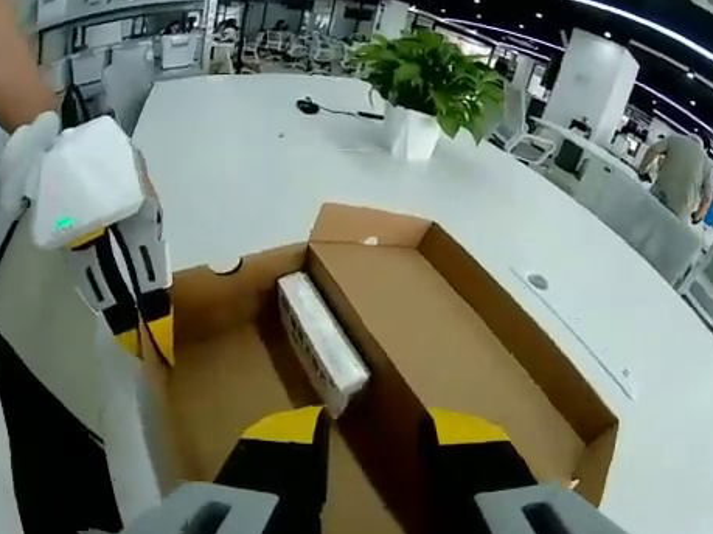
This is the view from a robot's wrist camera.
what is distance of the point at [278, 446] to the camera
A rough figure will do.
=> Approximately 8 centimetres.
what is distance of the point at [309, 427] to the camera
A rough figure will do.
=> Approximately 9 centimetres.
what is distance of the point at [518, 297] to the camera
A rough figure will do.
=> Approximately 44 centimetres.
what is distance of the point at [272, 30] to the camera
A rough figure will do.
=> Approximately 476 centimetres.
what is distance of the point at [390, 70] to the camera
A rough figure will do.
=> Approximately 63 centimetres.
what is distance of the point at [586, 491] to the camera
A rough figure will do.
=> Approximately 14 centimetres.
